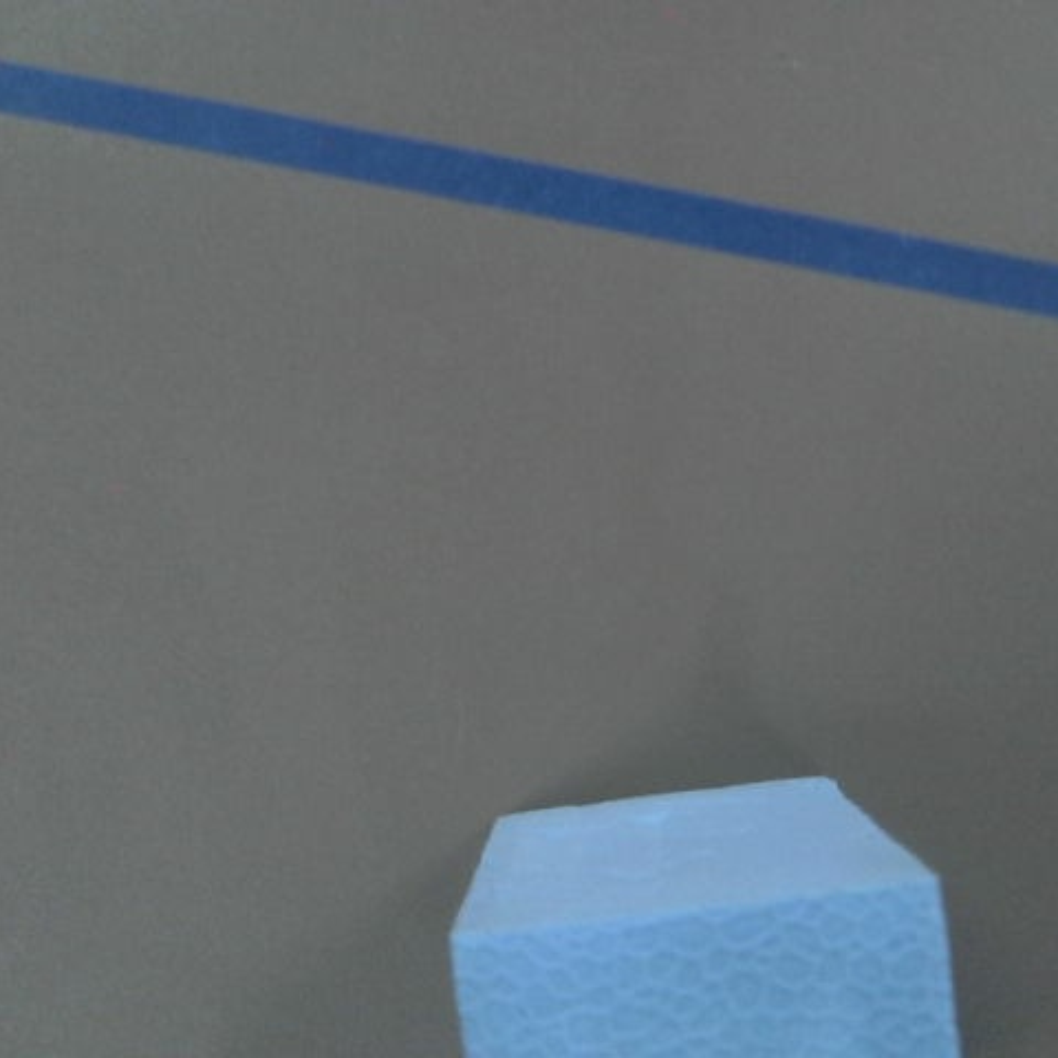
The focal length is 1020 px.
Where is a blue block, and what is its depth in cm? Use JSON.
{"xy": [739, 920], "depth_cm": 12.0}
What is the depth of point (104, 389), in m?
0.196
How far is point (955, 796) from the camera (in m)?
0.185
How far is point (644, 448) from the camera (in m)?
0.190
